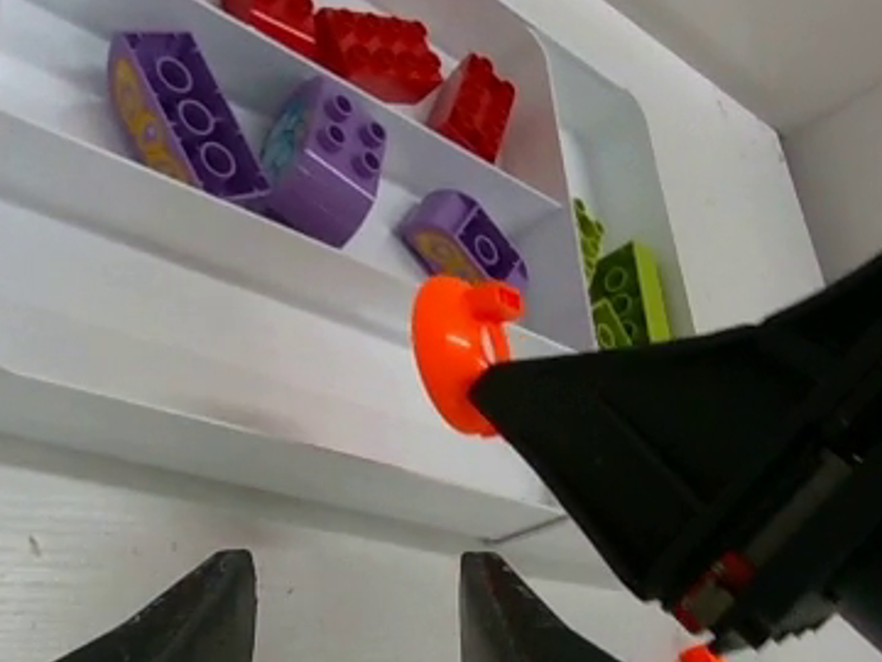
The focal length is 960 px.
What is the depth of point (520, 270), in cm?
41.9
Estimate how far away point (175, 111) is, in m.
0.32
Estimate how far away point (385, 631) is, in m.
0.34
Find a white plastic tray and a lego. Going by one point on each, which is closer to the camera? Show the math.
White plastic tray: pixel (116, 312), depth ≈ 29.8 cm
Lego: pixel (322, 153), depth ≈ 32.9 cm
Compare the depths: 29.8 < 32.9
Closer: white plastic tray
